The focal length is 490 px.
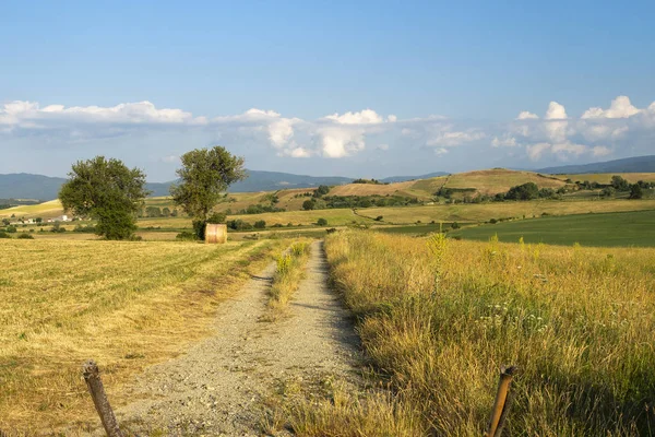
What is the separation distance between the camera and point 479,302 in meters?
8.56

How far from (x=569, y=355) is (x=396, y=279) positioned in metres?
7.16

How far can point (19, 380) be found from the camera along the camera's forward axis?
6.96m

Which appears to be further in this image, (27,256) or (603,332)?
(27,256)

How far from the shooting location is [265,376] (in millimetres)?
7355

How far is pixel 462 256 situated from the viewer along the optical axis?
739 inches

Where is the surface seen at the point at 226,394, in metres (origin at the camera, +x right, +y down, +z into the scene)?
(-1.36, 2.37, 6.53)

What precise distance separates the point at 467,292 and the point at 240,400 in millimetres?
5258

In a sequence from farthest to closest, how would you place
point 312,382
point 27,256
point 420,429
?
point 27,256 → point 312,382 → point 420,429

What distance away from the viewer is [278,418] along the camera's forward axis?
5332 millimetres

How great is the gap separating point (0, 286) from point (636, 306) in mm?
18411

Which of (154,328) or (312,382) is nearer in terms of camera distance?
(312,382)

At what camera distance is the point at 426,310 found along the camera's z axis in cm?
841

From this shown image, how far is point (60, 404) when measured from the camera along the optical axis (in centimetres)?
619

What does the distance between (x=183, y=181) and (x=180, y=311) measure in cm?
4471

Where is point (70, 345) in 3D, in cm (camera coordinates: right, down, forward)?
(-482, 239, 911)

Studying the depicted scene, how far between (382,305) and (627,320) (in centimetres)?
471

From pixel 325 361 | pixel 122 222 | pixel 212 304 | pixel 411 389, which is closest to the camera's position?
pixel 411 389

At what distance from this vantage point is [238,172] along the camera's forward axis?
58.8 metres

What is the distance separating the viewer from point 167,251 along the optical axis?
3359 centimetres

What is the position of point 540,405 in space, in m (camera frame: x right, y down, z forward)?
(2.06, 1.81, 4.69)

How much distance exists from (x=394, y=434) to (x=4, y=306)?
1236 centimetres

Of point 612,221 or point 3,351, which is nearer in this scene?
point 3,351
